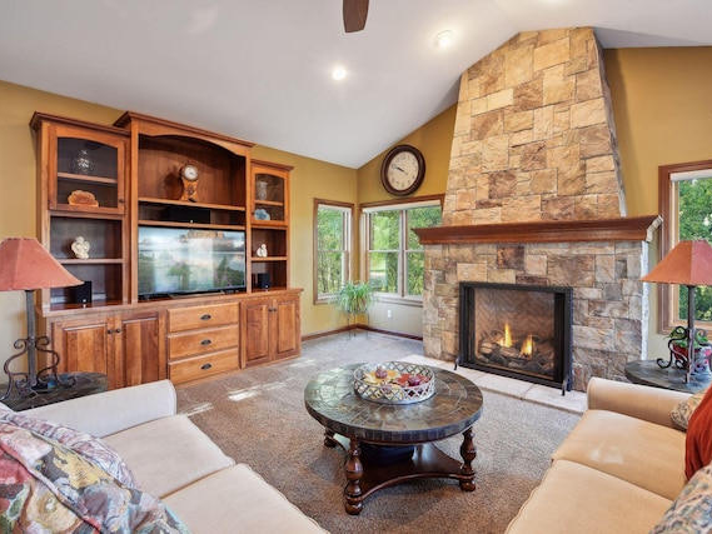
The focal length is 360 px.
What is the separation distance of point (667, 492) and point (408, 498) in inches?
44.2

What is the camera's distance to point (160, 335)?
11.1 ft

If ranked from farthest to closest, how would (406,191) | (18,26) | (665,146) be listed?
1. (406,191)
2. (665,146)
3. (18,26)

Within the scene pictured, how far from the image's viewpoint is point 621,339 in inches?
119

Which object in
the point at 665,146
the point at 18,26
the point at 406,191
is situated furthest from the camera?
the point at 406,191

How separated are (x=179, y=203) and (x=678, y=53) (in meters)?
4.84

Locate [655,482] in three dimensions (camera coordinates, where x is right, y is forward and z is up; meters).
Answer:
(1.06, 1.25, -0.76)

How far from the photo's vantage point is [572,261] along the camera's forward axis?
3.25 metres

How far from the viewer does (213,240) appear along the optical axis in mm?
3994

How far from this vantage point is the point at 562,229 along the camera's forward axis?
3.24 m

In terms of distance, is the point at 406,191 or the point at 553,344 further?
the point at 406,191

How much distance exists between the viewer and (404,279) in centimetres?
550

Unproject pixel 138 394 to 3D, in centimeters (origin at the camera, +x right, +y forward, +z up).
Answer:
(-104, 178, -61)

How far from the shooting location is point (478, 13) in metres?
3.24

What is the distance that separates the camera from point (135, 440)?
1567 mm

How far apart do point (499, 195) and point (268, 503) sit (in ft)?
11.3

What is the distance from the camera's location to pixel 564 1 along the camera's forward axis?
294 cm

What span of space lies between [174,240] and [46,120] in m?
1.33

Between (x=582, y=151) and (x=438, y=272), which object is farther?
(x=438, y=272)

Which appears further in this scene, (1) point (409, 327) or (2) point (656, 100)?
(1) point (409, 327)

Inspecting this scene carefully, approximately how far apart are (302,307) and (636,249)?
3.99 meters

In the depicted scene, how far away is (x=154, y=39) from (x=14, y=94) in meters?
1.31

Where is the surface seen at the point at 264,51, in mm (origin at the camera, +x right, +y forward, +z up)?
(-816, 3288, 1933)
